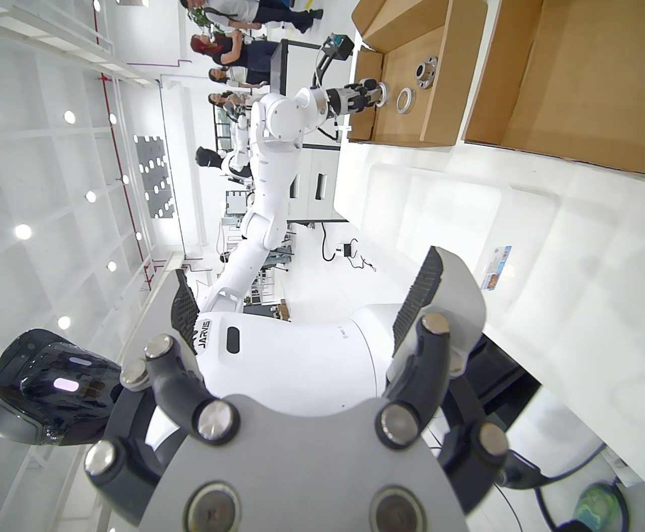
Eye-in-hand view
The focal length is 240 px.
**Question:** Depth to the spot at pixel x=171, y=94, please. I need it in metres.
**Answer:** 4.77 metres

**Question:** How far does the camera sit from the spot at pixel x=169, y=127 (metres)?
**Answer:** 5.01 metres

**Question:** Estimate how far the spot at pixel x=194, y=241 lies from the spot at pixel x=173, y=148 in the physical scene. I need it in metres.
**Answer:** 2.14 metres

